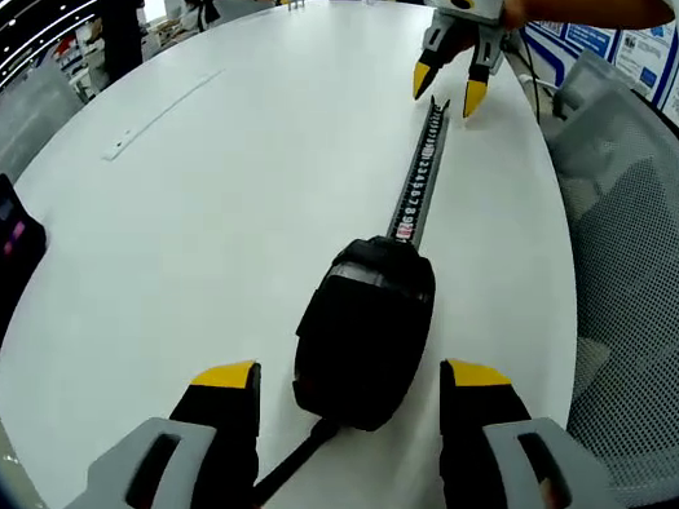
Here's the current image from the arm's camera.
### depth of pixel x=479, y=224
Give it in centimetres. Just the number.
20.8

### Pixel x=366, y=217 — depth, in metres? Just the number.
0.213

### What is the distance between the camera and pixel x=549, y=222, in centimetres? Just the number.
20.8

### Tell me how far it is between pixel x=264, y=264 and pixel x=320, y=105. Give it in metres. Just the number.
0.230

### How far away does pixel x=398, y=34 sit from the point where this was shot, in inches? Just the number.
21.9

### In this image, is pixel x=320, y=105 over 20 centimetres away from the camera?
Yes.

